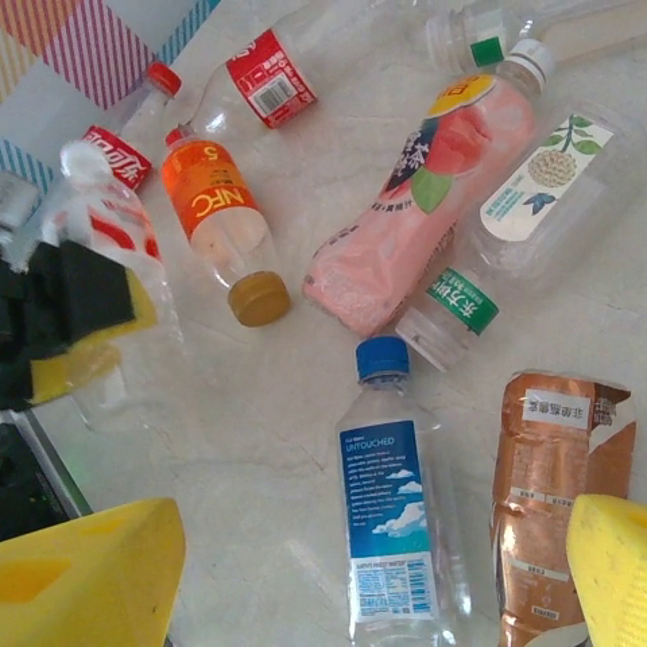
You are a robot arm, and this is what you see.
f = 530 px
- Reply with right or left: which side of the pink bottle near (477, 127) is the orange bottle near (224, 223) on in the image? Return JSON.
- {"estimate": "left"}
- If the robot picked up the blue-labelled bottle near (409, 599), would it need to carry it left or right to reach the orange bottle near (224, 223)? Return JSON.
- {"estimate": "left"}
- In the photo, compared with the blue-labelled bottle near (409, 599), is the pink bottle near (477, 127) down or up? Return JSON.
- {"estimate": "up"}
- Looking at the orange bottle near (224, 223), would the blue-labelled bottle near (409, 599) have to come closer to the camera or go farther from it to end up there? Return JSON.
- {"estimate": "farther"}
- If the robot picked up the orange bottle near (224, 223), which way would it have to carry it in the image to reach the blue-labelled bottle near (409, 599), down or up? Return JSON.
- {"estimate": "down"}
